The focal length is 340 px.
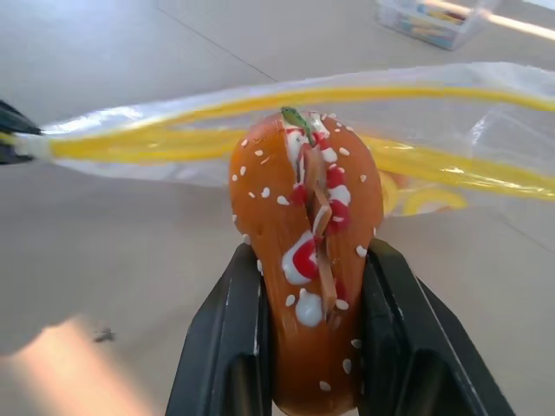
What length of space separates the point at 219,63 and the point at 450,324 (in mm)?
298

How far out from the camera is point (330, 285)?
0.206ft

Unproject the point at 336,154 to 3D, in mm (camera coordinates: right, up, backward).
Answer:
(13, 11, -73)

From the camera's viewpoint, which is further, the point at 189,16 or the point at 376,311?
the point at 189,16

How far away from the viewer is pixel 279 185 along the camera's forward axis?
0.068 m

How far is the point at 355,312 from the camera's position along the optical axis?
0.209ft

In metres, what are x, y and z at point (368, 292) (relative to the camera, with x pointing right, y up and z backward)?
(0.018, -0.016, -0.064)

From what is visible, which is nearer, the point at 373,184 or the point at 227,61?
the point at 373,184

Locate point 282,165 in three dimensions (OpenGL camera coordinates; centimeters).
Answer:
(0.2, 0.9, -7.0)

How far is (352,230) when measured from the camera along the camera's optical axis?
0.067 meters

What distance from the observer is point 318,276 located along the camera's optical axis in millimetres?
63

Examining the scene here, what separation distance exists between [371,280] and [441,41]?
364 millimetres

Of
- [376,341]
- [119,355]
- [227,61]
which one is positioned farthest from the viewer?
[227,61]

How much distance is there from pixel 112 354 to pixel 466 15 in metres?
0.405

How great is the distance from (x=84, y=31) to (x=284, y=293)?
15.01 inches

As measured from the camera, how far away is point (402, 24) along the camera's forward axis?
359 millimetres

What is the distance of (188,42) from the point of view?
32.8cm

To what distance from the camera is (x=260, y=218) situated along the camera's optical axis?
69 millimetres

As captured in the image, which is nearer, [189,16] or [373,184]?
[373,184]

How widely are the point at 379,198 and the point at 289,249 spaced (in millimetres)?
25

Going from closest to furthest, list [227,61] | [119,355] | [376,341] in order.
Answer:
[376,341], [119,355], [227,61]

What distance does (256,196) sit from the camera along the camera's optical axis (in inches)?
2.77
